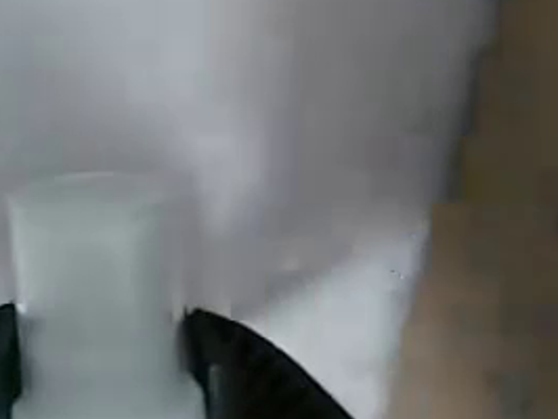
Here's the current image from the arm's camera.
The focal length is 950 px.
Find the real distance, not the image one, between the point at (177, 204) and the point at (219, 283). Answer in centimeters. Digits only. 1.5
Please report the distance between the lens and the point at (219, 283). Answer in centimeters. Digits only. 14.2
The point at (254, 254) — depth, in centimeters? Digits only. 14.1
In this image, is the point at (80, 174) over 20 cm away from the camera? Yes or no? no
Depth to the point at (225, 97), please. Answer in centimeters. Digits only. 13.0
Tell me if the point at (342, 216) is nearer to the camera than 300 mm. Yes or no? yes
